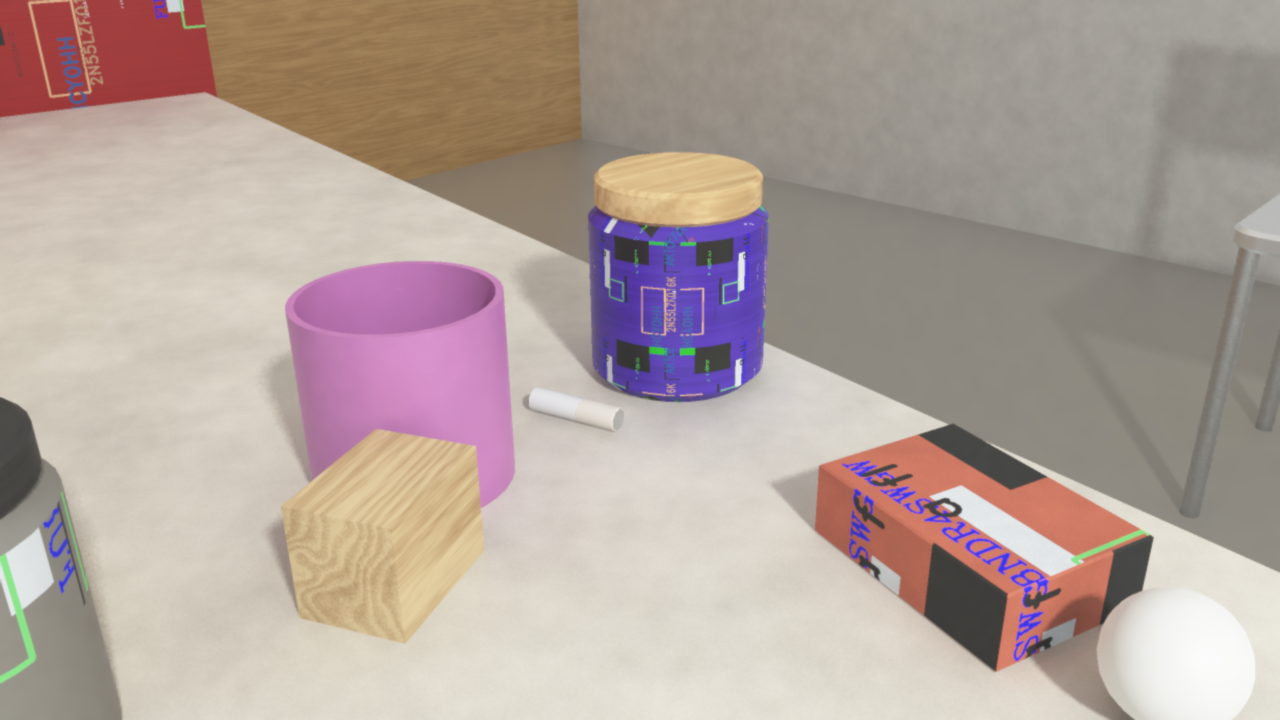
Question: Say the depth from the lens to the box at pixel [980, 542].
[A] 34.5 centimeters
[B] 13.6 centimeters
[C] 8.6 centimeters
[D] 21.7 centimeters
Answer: [A] 34.5 centimeters

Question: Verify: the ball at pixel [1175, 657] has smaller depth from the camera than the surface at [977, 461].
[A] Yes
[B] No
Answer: [A] Yes

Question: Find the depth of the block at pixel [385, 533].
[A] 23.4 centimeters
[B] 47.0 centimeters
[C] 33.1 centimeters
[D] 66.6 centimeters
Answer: [C] 33.1 centimeters

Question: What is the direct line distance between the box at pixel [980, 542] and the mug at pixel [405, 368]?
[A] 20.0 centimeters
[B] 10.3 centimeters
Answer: [A] 20.0 centimeters

